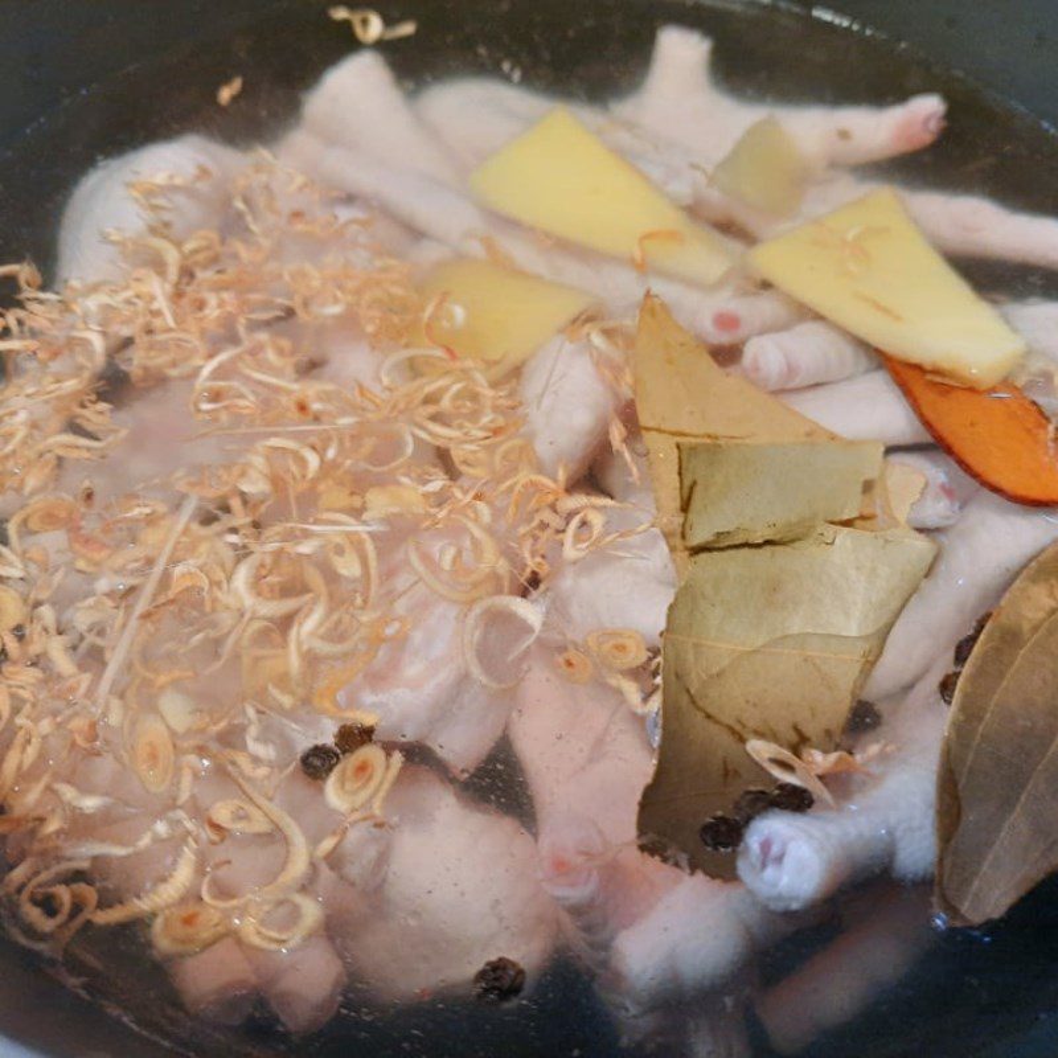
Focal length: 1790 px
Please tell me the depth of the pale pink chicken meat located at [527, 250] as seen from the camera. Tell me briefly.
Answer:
The pale pink chicken meat located at [527, 250] lies at roughly 0.291m from the camera.
